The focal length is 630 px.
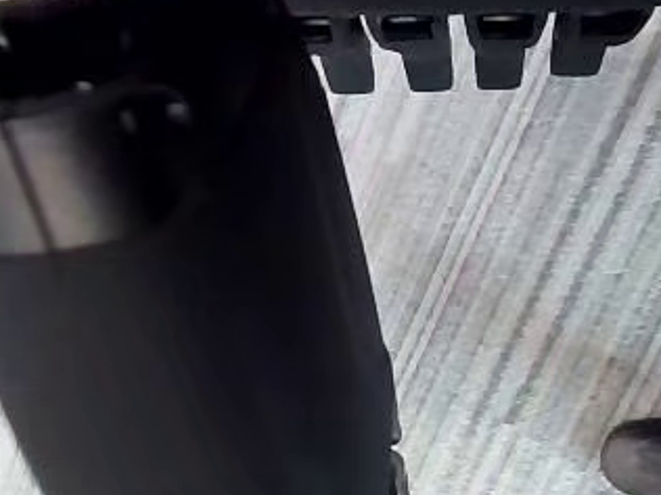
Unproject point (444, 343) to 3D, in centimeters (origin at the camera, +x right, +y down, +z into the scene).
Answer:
(10.6, 8.8, 57.9)

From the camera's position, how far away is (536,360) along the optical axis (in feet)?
1.766

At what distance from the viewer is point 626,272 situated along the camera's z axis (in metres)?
0.494

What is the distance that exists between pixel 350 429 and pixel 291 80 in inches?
1.33

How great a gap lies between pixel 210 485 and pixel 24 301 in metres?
0.021

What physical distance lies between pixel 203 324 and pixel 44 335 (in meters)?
0.010

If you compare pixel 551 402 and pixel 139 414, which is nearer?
pixel 139 414

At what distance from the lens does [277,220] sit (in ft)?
0.173

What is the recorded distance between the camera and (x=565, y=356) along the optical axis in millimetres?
525

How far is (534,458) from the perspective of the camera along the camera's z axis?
54.7 centimetres

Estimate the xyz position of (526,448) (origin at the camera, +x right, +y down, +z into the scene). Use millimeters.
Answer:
(172, 175, 550)

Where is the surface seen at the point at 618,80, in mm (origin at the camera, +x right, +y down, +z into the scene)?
(239, -138, 484)

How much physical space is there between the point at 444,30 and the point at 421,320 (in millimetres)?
492

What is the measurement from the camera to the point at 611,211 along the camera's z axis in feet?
1.625

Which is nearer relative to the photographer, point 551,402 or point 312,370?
point 312,370

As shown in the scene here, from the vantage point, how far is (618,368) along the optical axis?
1.658 feet

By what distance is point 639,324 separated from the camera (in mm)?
494

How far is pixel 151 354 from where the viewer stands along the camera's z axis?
4.9cm

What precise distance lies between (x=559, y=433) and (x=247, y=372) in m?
0.543

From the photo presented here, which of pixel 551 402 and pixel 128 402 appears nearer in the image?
pixel 128 402
